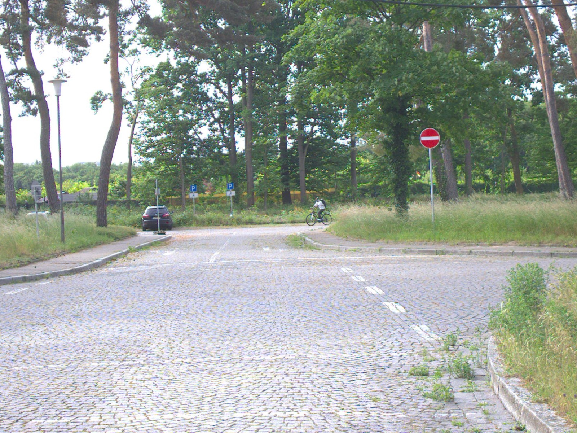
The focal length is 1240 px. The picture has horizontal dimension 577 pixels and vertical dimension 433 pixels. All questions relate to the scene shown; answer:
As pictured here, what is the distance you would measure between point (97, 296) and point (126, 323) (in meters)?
4.76

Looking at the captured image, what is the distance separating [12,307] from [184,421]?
10.4 meters

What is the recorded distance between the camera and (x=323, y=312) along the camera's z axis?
16010 mm

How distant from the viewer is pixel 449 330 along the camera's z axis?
1363cm

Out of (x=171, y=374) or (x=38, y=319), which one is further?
(x=38, y=319)

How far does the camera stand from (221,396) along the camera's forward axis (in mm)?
9520

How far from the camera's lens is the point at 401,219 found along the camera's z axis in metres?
39.5

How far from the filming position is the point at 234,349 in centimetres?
1232

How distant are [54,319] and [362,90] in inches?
947

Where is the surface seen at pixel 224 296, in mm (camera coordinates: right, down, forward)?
(-987, 1222, 19019)

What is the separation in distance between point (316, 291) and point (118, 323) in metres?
4.77

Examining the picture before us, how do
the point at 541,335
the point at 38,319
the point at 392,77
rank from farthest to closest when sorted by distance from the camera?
1. the point at 392,77
2. the point at 38,319
3. the point at 541,335

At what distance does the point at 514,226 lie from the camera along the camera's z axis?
33467 mm

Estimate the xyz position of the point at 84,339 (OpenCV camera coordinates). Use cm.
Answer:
(-227, 136, 1372)

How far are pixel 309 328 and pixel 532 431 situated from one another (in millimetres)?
6289

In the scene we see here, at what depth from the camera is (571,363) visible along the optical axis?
8374 mm

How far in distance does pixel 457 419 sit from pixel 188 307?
898 centimetres

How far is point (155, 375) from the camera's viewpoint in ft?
35.8

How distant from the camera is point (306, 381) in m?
10.0

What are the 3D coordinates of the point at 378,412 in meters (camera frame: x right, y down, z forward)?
(0.64, 1.38, 8.81)

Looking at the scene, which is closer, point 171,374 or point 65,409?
point 65,409

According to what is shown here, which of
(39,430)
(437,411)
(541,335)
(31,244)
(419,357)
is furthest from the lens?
(31,244)

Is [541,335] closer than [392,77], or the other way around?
[541,335]
